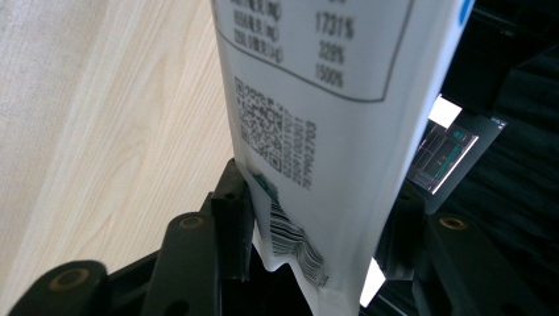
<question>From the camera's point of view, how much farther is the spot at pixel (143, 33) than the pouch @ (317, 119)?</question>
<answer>The depth gap between the pouch @ (317, 119) and the farther spot at pixel (143, 33) is 0.135 m.</answer>
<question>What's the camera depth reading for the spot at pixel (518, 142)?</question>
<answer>The spot at pixel (518, 142) is at a depth of 1.384 m.</answer>
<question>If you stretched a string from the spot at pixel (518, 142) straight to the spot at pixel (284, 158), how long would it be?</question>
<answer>Going straight from the spot at pixel (518, 142) to the spot at pixel (284, 158) covers 1.761 m.</answer>
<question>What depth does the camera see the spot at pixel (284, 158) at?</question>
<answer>The distance from the camera to the spot at pixel (284, 158) is 0.067 m.</answer>
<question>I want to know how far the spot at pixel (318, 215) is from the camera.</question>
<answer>The spot at pixel (318, 215) appears at a camera distance of 0.069 m.</answer>
